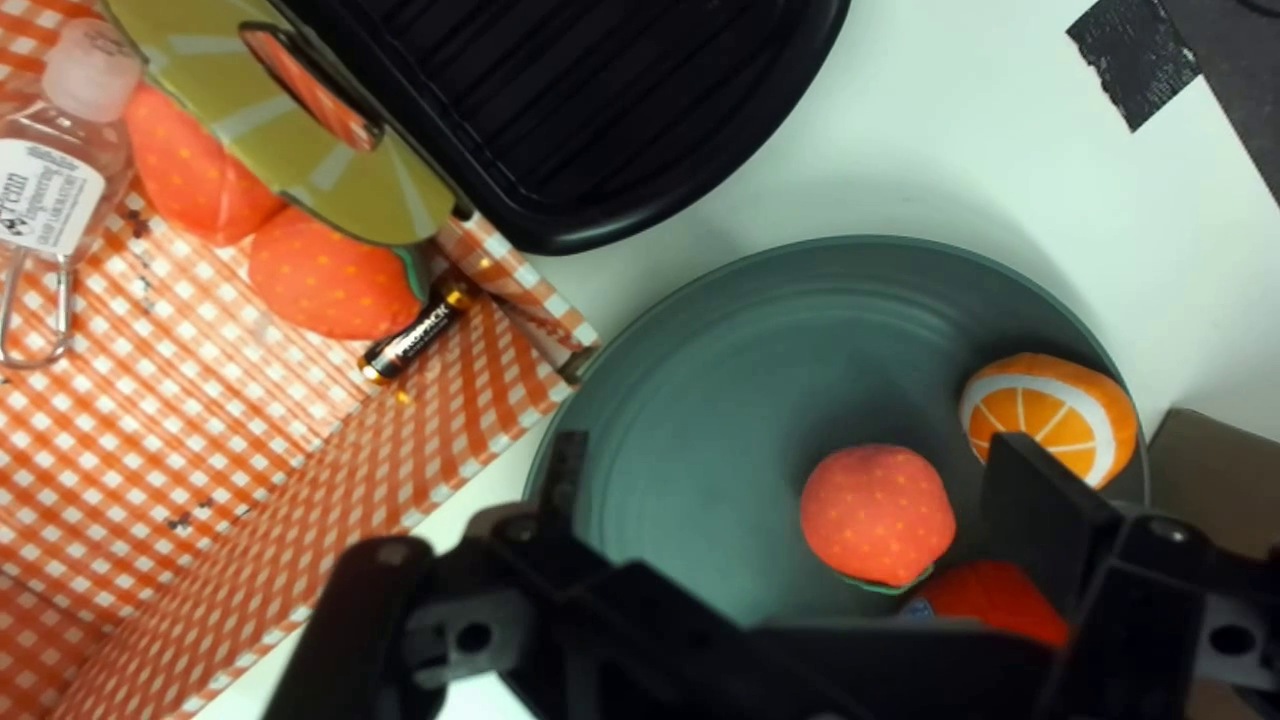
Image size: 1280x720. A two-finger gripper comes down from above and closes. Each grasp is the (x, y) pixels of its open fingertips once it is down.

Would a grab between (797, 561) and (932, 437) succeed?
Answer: Yes

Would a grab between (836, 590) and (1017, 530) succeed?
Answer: No

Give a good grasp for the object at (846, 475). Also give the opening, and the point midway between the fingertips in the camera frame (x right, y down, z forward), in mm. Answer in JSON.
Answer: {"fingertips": [[791, 562], [938, 435]], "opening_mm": 76, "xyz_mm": [87, 54, 291]}

